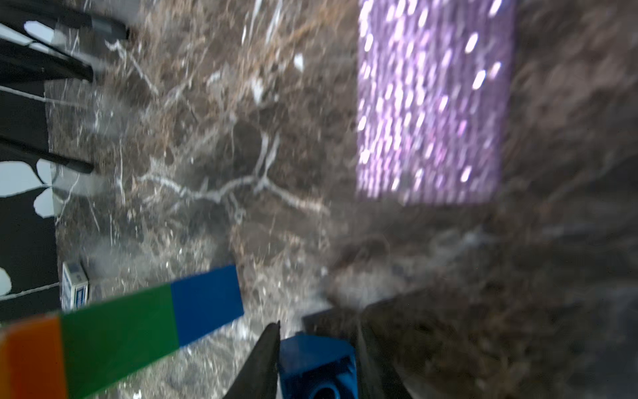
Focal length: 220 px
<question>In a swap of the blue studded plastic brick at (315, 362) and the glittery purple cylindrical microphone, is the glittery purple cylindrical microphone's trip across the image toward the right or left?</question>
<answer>Left.</answer>
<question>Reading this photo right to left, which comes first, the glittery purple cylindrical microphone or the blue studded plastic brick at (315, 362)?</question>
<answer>The glittery purple cylindrical microphone.</answer>
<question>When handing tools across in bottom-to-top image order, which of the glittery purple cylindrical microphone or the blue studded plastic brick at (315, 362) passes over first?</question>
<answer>The blue studded plastic brick.</answer>
